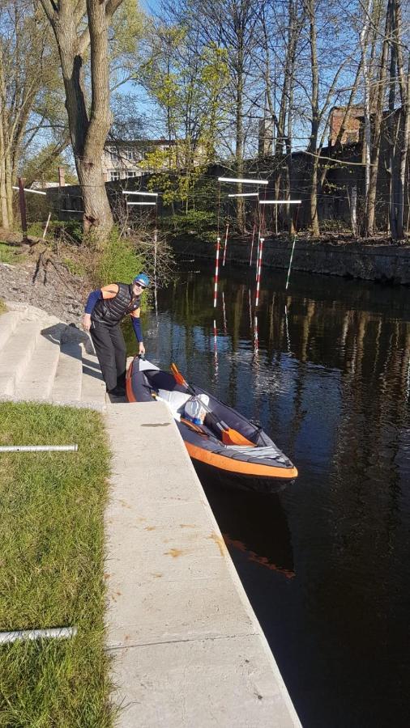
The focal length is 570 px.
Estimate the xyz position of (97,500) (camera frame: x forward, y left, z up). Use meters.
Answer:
(3.93, 0.74, -0.94)

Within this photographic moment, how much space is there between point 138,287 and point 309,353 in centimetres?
559

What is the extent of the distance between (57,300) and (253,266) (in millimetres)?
17770

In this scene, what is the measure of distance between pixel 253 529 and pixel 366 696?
2.03 metres

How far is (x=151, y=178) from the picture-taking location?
30.2 metres

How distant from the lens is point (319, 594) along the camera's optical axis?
4.50 meters

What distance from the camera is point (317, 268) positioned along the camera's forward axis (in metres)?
25.3

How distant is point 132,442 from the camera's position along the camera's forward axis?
5.14m

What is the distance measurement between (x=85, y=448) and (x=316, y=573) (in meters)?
2.20

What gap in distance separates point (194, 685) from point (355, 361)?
9456 millimetres

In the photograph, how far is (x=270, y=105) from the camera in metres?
27.8

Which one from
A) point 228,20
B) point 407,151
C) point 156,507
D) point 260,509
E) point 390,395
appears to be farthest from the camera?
point 228,20

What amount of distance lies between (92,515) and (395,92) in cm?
2267

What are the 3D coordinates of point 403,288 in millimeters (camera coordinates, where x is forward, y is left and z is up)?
(20344, -7108, 2707)

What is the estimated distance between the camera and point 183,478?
448cm

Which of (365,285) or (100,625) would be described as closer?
(100,625)

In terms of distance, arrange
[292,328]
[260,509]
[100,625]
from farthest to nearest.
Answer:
[292,328]
[260,509]
[100,625]

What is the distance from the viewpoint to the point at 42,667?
2441 millimetres

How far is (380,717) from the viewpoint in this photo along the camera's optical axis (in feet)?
11.2

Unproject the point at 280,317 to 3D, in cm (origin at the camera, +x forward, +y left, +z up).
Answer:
(1603, -213, 131)

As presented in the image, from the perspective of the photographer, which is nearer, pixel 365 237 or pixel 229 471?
pixel 229 471

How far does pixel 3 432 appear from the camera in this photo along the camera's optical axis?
15.9 feet

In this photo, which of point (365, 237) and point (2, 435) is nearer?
point (2, 435)
